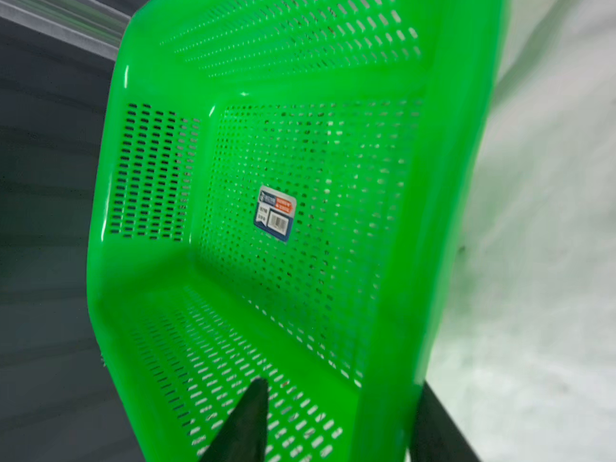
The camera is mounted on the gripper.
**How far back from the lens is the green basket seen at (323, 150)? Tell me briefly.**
The depth is 21.0 cm.

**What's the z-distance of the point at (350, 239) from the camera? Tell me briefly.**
It's about 18.6 cm away.

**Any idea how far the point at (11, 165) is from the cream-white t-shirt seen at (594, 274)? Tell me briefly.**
About 52.3 cm apart.

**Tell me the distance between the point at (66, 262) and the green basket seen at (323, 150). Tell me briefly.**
Roughly 35.1 cm in a straight line.

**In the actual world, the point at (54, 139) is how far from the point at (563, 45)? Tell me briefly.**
Close to 51.0 cm.

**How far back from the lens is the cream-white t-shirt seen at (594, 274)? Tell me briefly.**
Close to 13.7 cm.

